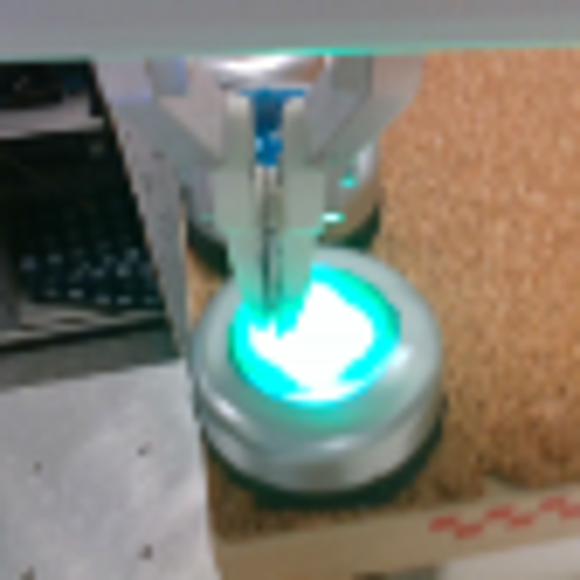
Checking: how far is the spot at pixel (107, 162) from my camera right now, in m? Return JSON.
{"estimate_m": 1.633}

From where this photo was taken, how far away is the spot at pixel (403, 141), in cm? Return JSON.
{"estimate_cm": 29.8}

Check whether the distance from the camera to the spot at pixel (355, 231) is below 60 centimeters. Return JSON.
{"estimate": true}

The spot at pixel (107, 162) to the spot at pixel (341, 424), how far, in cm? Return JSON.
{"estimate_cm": 155.2}

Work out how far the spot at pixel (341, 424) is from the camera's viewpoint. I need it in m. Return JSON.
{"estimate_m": 0.178}

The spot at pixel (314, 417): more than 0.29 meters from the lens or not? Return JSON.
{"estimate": false}

